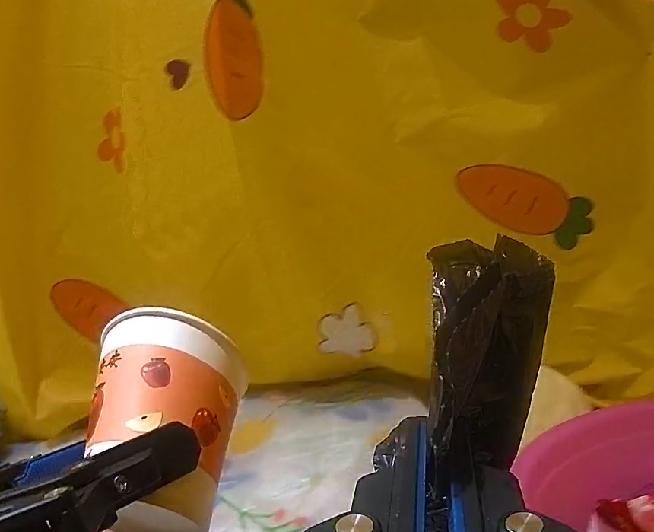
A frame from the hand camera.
How far is it from pixel x=35, y=396 over to pixel x=608, y=256?
Options: 85 in | 18 in | 50 in | 30 in
30 in
How far apart are pixel x=553, y=29 and pixel x=179, y=390 in real space, point to point?
Options: 184 in | 87 in | 41 in | 20 in
20 in
What is the distance between the camera and pixel x=427, y=240?
Options: 21 in | 11 in
21 in
Pixel x=35, y=396 is how far from the camera?
Options: 21 in | 40 in
21 in
